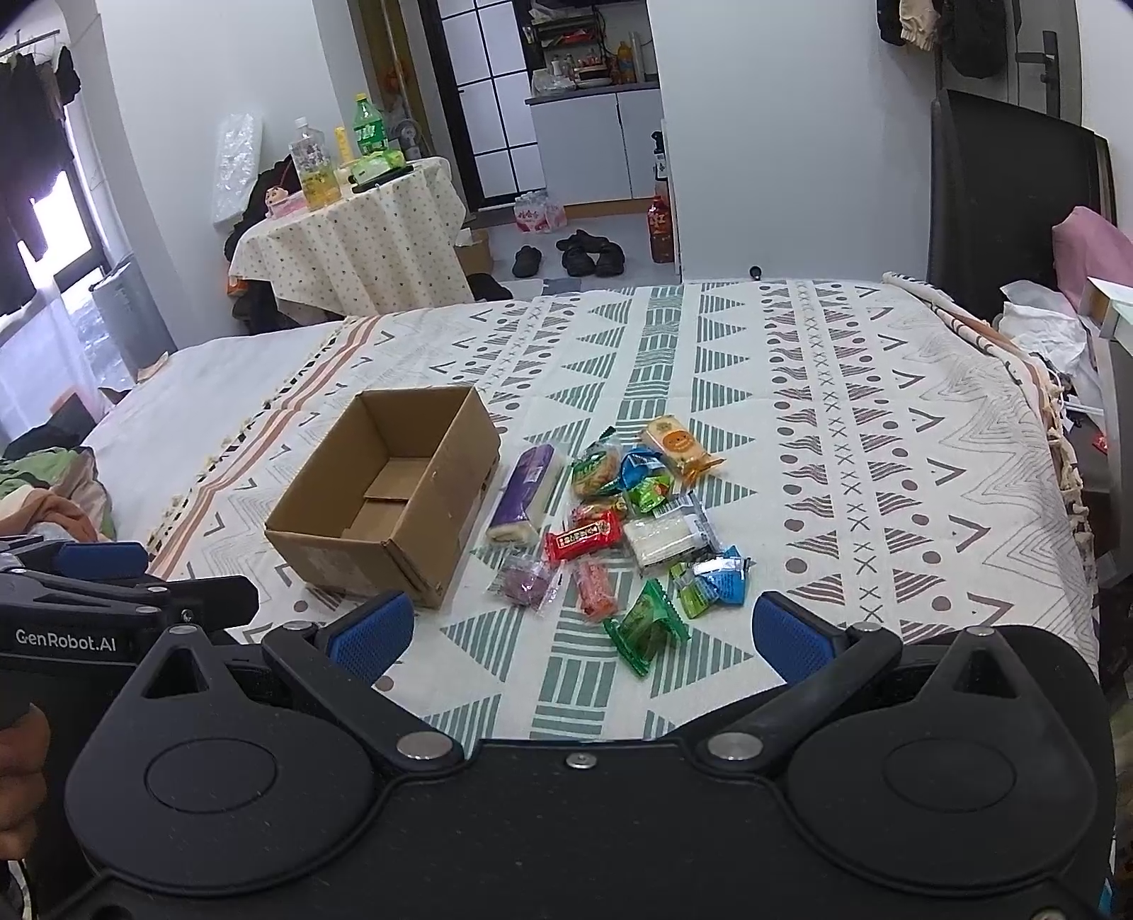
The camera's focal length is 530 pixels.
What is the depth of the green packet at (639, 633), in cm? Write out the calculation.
Real size ≈ 5.1 cm
Endpoints: (618, 651), (672, 606)
Apparent size = √((672 - 618)² + (651 - 606)²) = 70 px
Depth = focal length × real size / apparent size = 530 × 5.1 / 70 = 38.6 cm
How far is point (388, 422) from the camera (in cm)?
55.4
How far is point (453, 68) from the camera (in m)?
2.665
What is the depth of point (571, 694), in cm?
36.4
